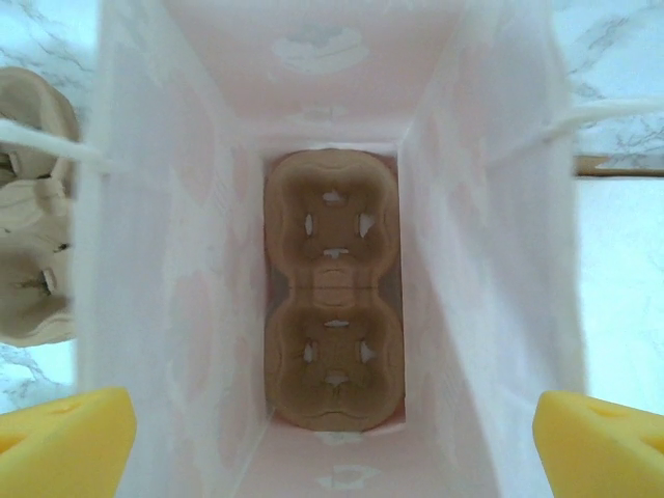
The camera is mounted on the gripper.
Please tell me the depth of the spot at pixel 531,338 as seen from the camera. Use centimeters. 12.4 centimeters
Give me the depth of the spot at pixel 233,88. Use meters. 0.201 meters
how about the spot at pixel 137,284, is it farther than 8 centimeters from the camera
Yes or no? yes
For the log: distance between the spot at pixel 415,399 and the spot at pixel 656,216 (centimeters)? 24.5 centimeters
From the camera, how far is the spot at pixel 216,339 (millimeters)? 203 millimeters
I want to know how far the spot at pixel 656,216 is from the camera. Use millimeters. 325 millimeters
